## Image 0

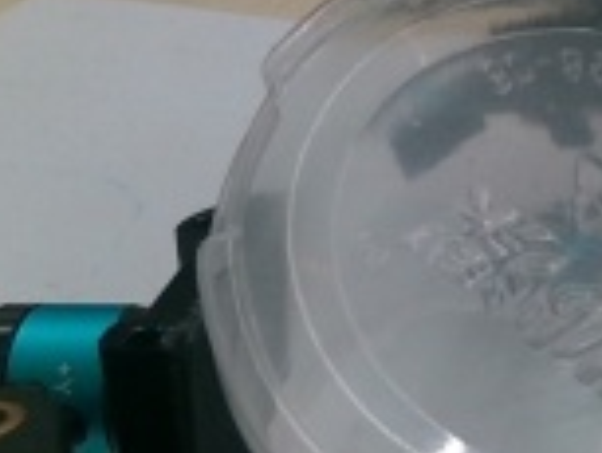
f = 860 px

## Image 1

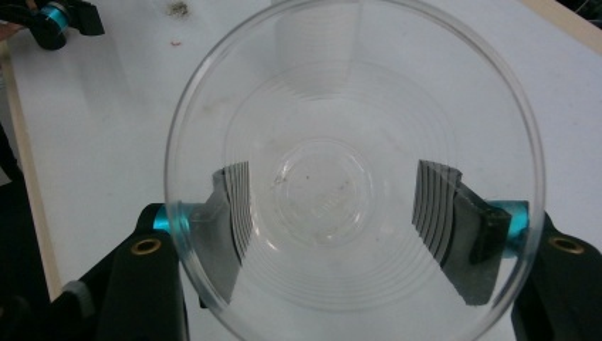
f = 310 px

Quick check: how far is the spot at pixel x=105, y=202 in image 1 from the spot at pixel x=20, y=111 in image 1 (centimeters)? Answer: 13 cm.
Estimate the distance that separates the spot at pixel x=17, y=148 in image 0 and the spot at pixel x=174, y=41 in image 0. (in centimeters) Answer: 13 cm.
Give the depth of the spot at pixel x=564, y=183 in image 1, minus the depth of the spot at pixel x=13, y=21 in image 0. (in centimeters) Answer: -35 cm.
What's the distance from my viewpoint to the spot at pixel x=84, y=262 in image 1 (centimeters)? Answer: 21 cm.
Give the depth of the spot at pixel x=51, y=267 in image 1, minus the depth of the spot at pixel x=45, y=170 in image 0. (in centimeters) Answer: -24 cm.
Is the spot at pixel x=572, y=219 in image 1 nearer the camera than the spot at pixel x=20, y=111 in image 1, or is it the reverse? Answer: The spot at pixel x=572, y=219 in image 1.
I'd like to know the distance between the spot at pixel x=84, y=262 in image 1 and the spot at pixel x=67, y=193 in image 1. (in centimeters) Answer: 6 cm.
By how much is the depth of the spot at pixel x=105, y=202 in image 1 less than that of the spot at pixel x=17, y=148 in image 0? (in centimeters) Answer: 24 cm.
